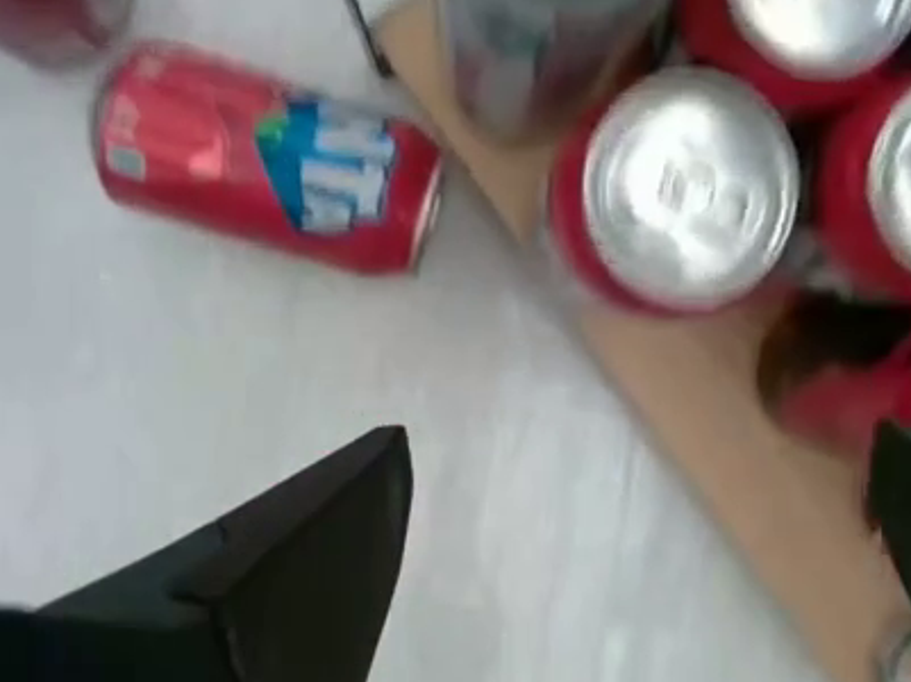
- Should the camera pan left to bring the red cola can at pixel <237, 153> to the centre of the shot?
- yes
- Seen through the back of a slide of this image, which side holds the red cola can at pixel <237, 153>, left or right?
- right
